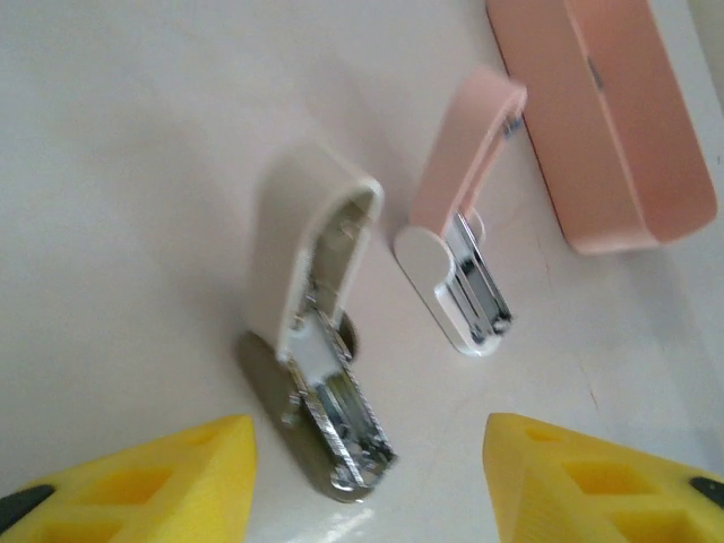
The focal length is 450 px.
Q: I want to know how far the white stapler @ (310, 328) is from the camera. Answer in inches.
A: 5.1 in
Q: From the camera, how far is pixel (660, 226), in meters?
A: 0.298 m
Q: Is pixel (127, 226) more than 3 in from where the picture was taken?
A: yes
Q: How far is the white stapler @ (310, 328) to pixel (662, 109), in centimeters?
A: 30.9 cm
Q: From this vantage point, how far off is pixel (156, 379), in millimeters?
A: 120 mm
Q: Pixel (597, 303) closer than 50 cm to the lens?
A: yes
